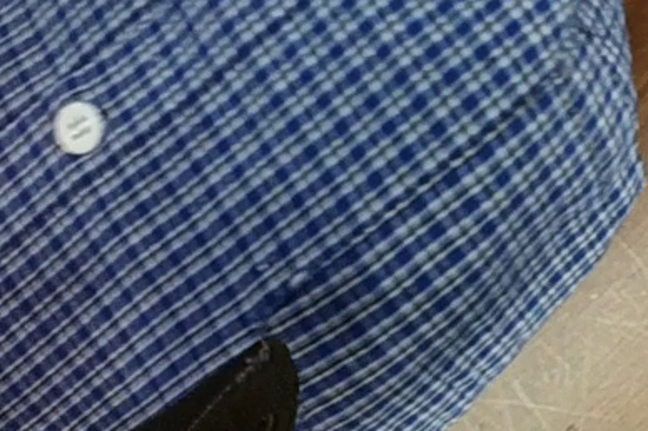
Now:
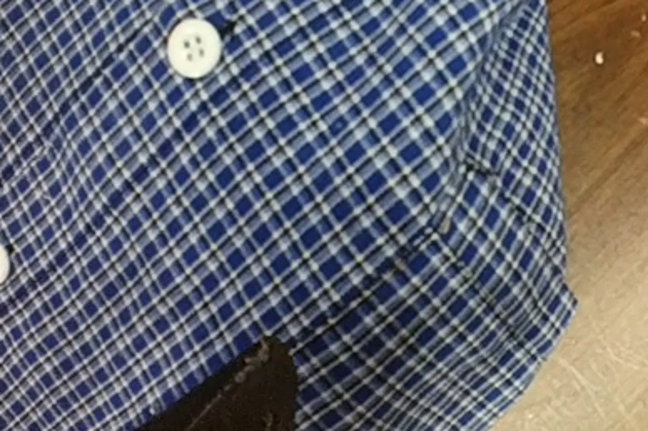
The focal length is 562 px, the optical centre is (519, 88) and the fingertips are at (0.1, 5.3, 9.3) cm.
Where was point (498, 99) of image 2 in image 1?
out of view
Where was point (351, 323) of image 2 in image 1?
[485, 155]
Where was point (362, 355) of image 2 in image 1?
[492, 188]
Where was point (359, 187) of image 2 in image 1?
[498, 34]
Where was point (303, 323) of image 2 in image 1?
[438, 158]
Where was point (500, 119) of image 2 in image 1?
[591, 3]
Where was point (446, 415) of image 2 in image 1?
[541, 274]
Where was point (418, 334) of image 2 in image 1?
[538, 172]
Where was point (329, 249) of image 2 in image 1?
[469, 88]
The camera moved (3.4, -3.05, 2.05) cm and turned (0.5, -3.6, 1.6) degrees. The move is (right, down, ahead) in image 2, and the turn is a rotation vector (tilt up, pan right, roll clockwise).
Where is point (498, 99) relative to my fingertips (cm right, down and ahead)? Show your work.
Same point in image 1: out of view, so can't triangulate
Estimated depth ~ 13.5 cm
Right of the camera = (x - centre x) * depth / focal length = (498 - 519) * 13.5 / 562 = -0.5 cm
Down from the camera = (y - centre y) * depth / focal length = (99 - 88) * 13.5 / 562 = 0.3 cm
From the fingertips = (right, down, depth) - fingertips = (-0.5, 0.3, 13.5) - (0.1, 5.3, 9.3) = (-0.6, -5.0, 4.2) cm
Would the fingertips close on that exact spot? no
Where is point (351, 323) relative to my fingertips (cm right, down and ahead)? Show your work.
Same point in image 1: (485, 155)
Lens distortion: too large to triangulate
Estimated depth ~ 11.1 cm
Right of the camera ~ -3.6 cm
Down from the camera ~ 5.1 cm
From the fingertips = (right, down, depth) - fingertips = (-3.6, 5.1, 11.1) - (0.1, 5.3, 9.3) = (-3.7, -0.2, 1.8) cm
Would the fingertips close on that exact spot? no
